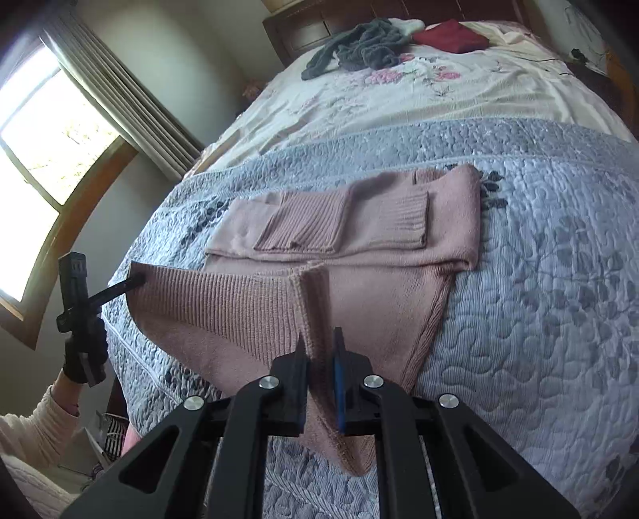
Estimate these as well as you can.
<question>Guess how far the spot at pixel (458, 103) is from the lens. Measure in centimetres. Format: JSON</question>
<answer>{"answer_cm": 39.0}</answer>
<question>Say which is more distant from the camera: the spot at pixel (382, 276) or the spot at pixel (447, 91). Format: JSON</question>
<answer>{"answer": "spot at pixel (447, 91)"}</answer>
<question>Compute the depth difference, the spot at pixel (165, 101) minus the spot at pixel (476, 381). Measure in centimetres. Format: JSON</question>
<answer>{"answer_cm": 91.1}</answer>
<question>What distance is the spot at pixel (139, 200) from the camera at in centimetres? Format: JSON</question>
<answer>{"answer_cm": 120.9}</answer>
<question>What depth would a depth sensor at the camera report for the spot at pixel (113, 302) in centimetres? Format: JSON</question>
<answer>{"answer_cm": 62.3}</answer>
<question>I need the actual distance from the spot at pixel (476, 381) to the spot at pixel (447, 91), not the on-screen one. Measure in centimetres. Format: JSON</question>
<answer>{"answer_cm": 68.2}</answer>
